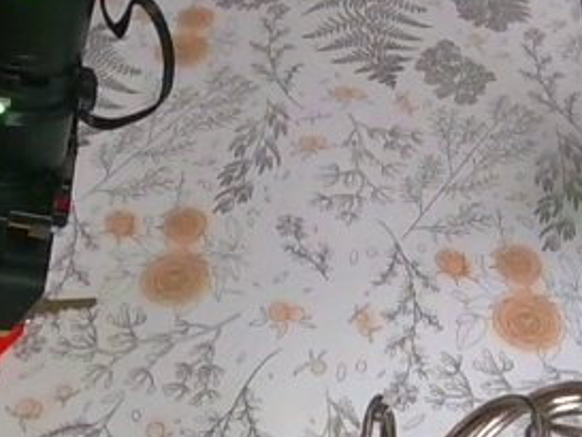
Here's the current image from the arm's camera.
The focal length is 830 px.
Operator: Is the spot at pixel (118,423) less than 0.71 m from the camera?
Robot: Yes.
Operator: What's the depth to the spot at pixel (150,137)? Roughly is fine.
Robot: About 0.57 m.
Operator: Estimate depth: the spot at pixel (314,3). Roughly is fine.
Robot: Maybe 0.67 m.
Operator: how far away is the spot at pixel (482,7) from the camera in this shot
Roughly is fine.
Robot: Its depth is about 0.67 m.
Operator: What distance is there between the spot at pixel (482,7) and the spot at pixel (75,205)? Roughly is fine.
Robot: Looks like 0.36 m.
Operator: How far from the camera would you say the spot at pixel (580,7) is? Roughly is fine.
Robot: Close to 0.66 m.
